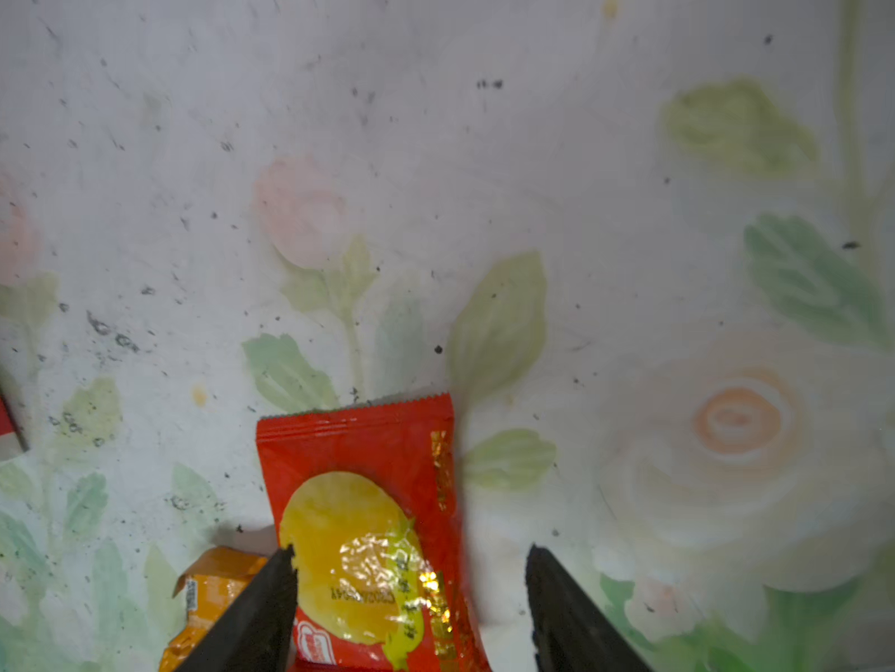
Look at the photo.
### To avoid the red packet located at (x=366, y=511), does the gripper go right or left?
right

### For the red packet located at (x=366, y=511), the stationary target, which direction must the small orange packet located at (x=208, y=605) be moved horizontally in the image?
right

### Should the gripper be moved down or up in the picture so that it moves away from the small orange packet located at (x=208, y=605)?
up

